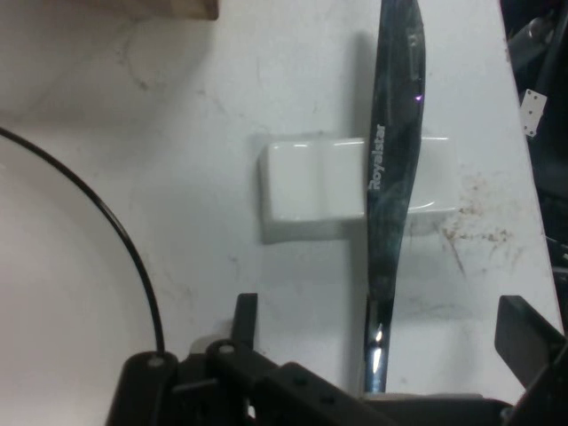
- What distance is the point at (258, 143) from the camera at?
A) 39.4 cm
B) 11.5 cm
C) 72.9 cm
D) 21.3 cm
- D
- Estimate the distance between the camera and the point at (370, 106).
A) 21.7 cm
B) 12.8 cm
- A
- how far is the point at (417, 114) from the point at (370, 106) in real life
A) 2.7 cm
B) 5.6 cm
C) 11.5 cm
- A
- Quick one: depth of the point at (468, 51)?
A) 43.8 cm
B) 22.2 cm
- B
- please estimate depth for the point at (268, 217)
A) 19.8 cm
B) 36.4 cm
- A
